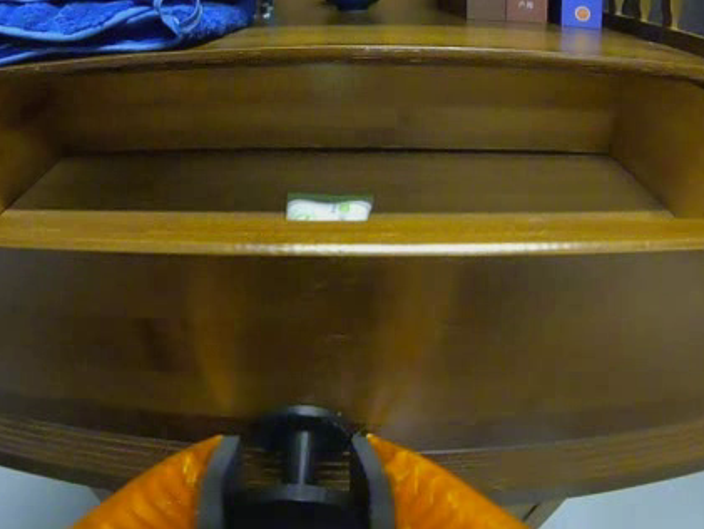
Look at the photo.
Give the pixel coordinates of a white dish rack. No white dish rack in this image.
What's the range from the camera to the folded blue towel at (97, 10), in cm? Write numbers in words. Twenty-five centimetres.
